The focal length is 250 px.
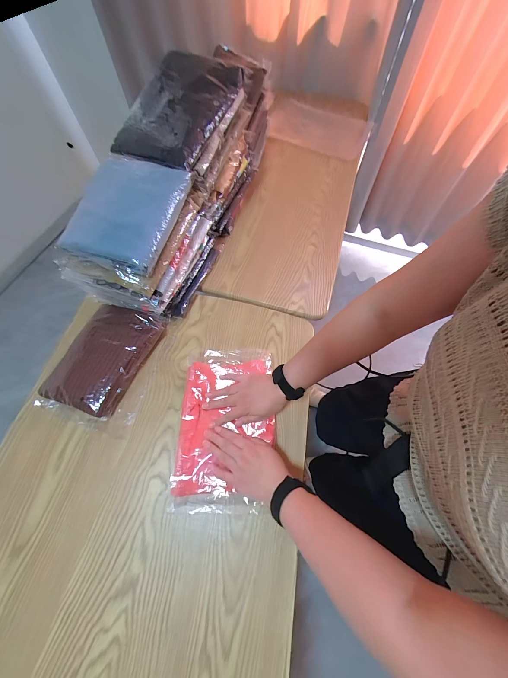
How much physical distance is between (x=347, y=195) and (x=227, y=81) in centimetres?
70.9

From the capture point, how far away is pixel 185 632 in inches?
14.77

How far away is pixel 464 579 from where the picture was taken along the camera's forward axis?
0.959ft

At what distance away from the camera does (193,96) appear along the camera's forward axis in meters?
0.51

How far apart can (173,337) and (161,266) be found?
0.17 meters

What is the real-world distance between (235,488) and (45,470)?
0.38m

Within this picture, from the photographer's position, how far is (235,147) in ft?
2.11

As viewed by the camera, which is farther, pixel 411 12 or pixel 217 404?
pixel 411 12

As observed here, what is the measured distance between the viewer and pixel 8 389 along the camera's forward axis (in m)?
1.28

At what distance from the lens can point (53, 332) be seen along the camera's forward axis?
134.6 centimetres

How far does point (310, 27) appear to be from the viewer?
1.09 meters

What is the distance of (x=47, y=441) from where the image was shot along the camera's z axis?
0.49 m

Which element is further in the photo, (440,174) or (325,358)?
(440,174)

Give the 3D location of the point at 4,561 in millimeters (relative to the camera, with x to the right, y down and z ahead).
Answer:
(-419, 375, 414)

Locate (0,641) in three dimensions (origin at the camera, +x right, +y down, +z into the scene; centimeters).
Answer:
(-38.6, 46.0, 37.5)

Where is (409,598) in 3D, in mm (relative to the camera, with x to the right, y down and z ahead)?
(129, 216, 205)

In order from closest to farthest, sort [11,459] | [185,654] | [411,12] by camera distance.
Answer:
[185,654]
[11,459]
[411,12]

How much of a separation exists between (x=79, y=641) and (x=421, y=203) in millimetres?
1974

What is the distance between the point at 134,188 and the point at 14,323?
1.41 meters

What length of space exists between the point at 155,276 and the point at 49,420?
0.37 metres

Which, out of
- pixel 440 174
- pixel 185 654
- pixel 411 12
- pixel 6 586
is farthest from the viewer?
pixel 440 174

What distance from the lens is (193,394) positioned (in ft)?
1.62
